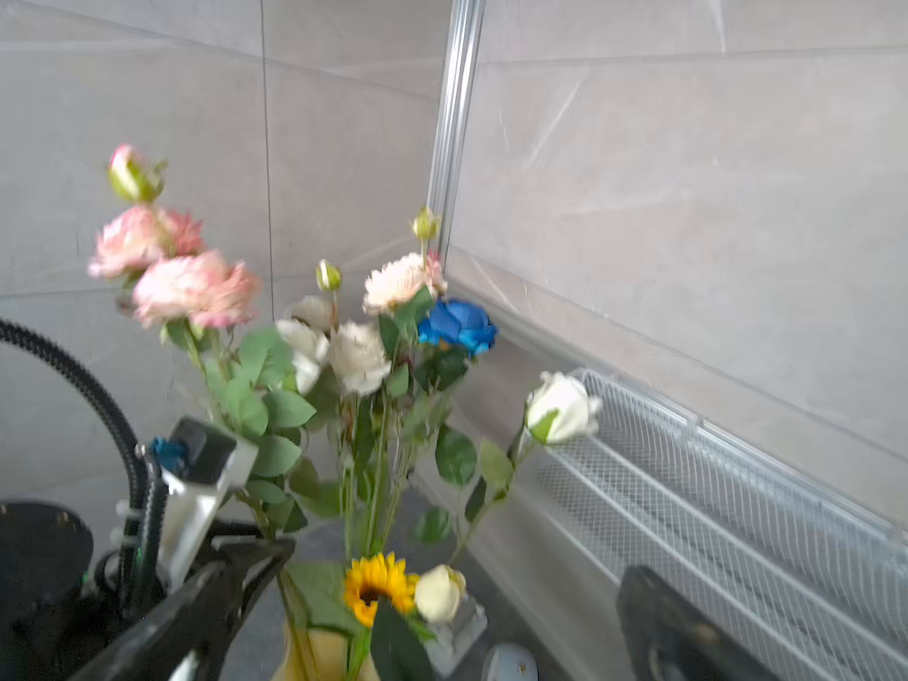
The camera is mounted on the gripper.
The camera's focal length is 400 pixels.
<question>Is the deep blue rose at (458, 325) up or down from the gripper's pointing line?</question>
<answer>For pointing at the deep blue rose at (458, 325), the required vertical shift in the gripper's own frame is down.</answer>
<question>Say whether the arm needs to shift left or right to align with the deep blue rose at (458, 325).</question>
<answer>The lateral correction needed for the deep blue rose at (458, 325) is to the right.</answer>
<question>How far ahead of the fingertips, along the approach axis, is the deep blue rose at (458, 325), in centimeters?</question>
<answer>Only counting the approach direction, the deep blue rose at (458, 325) is forward of the fingertip plane by 27.1 cm.</answer>
